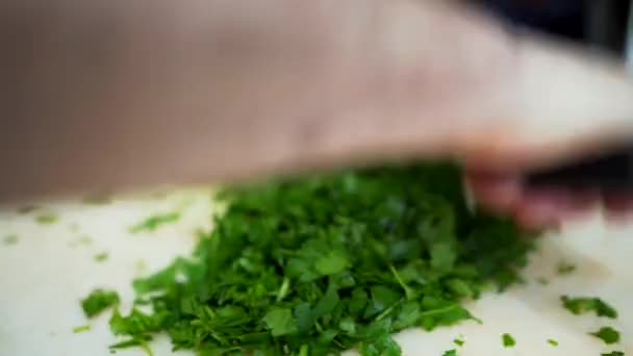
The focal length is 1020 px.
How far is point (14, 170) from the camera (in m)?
0.176
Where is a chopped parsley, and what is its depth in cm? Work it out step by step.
Position in the image: (588, 306)
Edge pixels: (560, 299), (616, 311)
Apparent size = sqrt((616 - 560)^2 + (311 - 299)^2) = 57 px
Real size: about 1.8 cm
Depth = focal length * real size / apparent size = 1020 * 1.8 / 57 = 32.2 cm
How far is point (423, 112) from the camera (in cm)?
19.3
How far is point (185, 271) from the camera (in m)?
0.347
